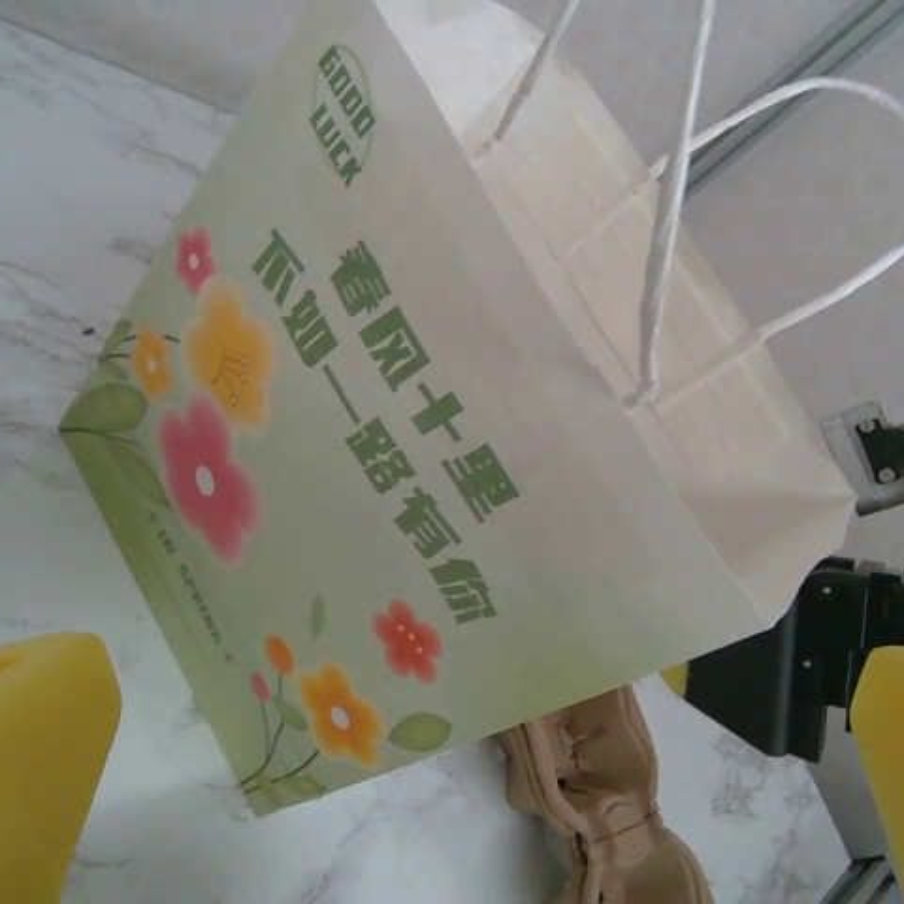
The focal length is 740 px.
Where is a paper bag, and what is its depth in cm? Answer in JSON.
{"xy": [403, 532], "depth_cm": 22.7}
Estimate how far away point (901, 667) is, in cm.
8.6
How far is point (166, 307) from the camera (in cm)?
27.5
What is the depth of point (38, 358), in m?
0.367
